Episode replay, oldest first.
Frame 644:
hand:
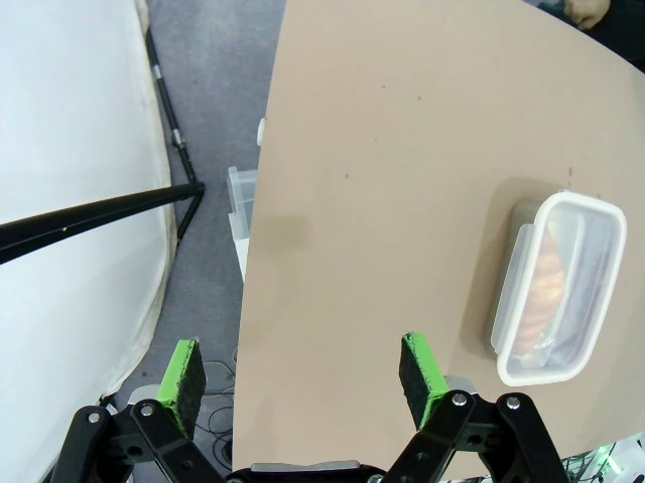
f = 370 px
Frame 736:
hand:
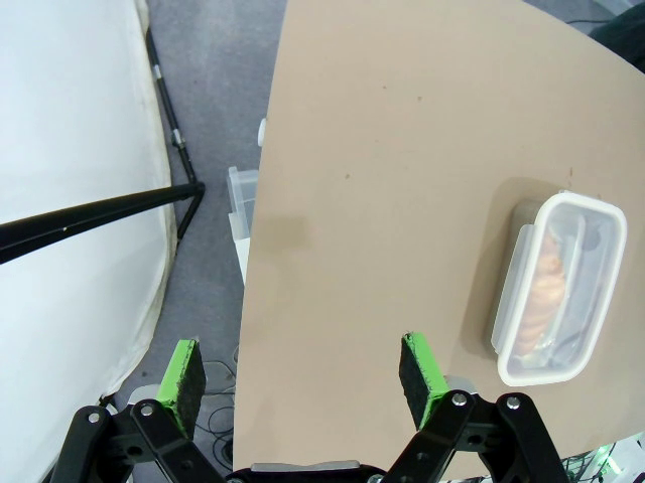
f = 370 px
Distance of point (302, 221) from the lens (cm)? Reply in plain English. From the look of it, point (302, 221) is 31.3 centimeters from the camera.
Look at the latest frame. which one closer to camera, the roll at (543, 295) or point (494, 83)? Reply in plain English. Of point (494, 83) and the roll at (543, 295), the one nearer the lens is point (494, 83).
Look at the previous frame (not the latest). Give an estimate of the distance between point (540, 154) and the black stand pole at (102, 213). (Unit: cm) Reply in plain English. The segment joining point (540, 154) and the black stand pole at (102, 213) has a length of 57.6 centimeters.
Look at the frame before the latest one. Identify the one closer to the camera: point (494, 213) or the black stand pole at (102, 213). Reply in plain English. In the comparison between point (494, 213) and the black stand pole at (102, 213), the closer to the camera is point (494, 213).
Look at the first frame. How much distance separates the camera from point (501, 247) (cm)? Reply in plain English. The camera is separated from point (501, 247) by 33.4 centimeters.
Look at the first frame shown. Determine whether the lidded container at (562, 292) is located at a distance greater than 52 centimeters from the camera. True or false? false
